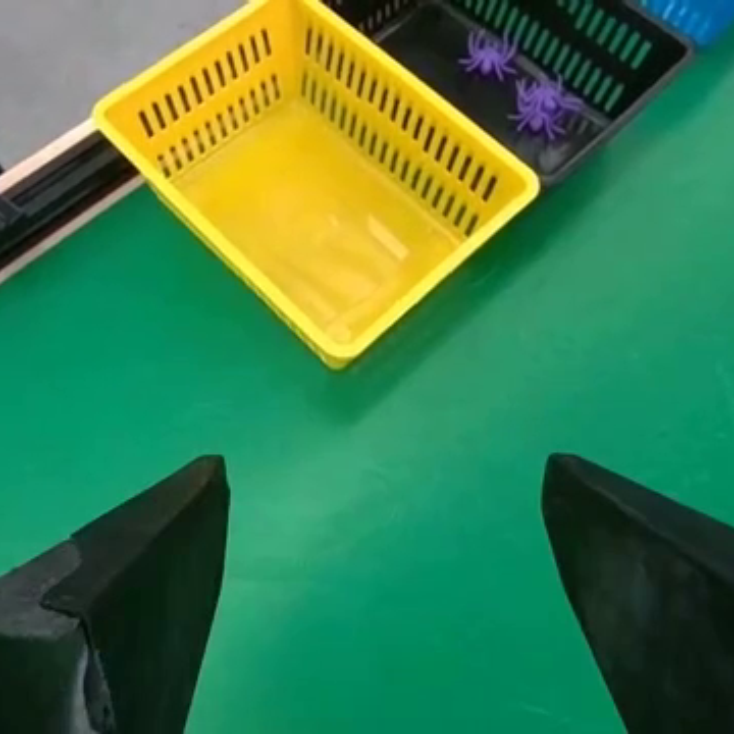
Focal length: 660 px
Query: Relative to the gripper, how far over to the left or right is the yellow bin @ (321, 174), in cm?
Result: left 1.3
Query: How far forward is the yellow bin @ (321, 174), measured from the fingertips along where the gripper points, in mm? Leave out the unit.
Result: 233
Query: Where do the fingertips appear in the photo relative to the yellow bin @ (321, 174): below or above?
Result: below
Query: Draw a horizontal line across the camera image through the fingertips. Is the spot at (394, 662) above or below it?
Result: below
